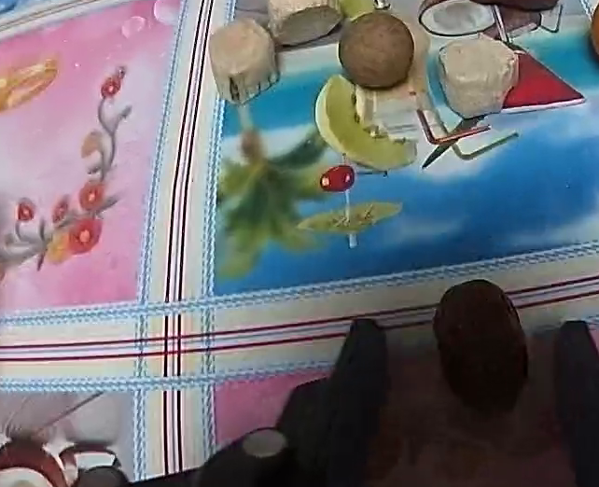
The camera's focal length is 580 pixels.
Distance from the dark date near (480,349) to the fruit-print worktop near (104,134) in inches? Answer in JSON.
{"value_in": 5.4}
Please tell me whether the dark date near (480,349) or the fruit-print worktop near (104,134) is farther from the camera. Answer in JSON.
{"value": "fruit-print worktop"}
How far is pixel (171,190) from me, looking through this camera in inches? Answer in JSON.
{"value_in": 6.6}
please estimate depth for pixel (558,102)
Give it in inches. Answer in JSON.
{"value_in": 6.0}
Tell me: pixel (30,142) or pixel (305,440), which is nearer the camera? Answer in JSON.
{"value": "pixel (305,440)"}
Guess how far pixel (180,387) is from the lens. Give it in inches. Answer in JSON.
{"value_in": 5.5}
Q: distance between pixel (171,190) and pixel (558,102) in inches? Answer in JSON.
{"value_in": 4.6}
